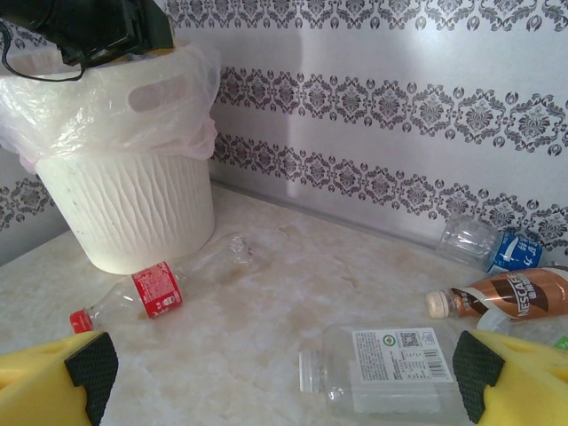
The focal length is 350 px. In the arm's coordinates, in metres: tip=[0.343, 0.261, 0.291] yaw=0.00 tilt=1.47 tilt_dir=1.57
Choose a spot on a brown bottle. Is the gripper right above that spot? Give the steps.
Brown bottle: pixel (506, 297)
Where the gripper would land: below the picture
Gap right in the picture ≈ 0.241 m
Gap up in the picture ≈ 0.225 m
Picture right, in the arm's axes = (cos(yaw), sin(yaw)) = (cos(0.00), sin(0.00)) = (1.000, 0.000)
Picture up, in the arm's axes = (-sin(yaw), cos(yaw)) = (0.000, 1.000)
Move = gap right × picture right + gap up × picture up = 0.241 × (1.000, 0.000) + 0.225 × (0.000, 1.000) = (0.241, 0.225) m
Target = tip + move = (0.343, 0.261) + (0.241, 0.225) = (0.584, 0.486) m
Length of the move = √(0.241² + 0.225²) = 0.330 m
Lined up (within 0.02 m)? 0.330 ≥ 0.02, so no
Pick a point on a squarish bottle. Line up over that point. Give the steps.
Squarish bottle: pixel (382, 368)
Where the gripper would land: below the picture
Gap right in the picture ≈ 0.078 m
Gap up in the picture ≈ 0.142 m
Picture right, in the arm's axes = (cos(yaw), sin(yaw)) = (cos(0.00), sin(0.00)) = (1.000, 0.000)
Picture up, in the arm's axes = (-sin(yaw), cos(yaw)) = (0.000, 1.000)
Move = gap right × picture right + gap up × picture up = 0.078 × (1.000, 0.000) + 0.142 × (0.000, 1.000) = (0.078, 0.142) m
Target = tip + move = (0.343, 0.261) + (0.078, 0.142) = (0.421, 0.403) m
Length of the move = √(0.078² + 0.142²) = 0.162 m
Lined up before the move (within 0.02 m)? 0.162 ≥ 0.02, so no
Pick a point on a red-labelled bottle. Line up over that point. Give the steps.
Red-labelled bottle: pixel (146, 297)
Where the gripper would land: below the picture
Gap right in the picture ≈ -0.181 m
Gap up in the picture ≈ 0.248 m
Picture right, in the arm's axes = (cos(yaw), sin(yaw)) = (cos(0.00), sin(0.00)) = (1.000, 0.000)
Picture up, in the arm's axes = (-sin(yaw), cos(yaw)) = (0.000, 1.000)
Move = gap right × picture right + gap up × picture up = -0.181 × (1.000, 0.000) + 0.248 × (0.000, 1.000) = (-0.181, 0.248) m
Target = tip + move = (0.343, 0.261) + (-0.181, 0.248) = (0.162, 0.509) m
Length of the move = √((-0.181)² + 0.248²) = 0.307 m
Lined up before the move (within 0.02 m)? 0.307 ≥ 0.02, so no
